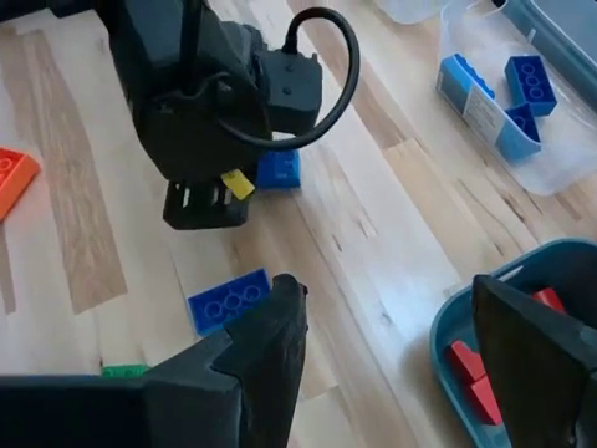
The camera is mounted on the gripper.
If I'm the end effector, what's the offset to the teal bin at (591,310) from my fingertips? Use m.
Right by 0.172 m, down by 0.109 m, forward by 0.167 m
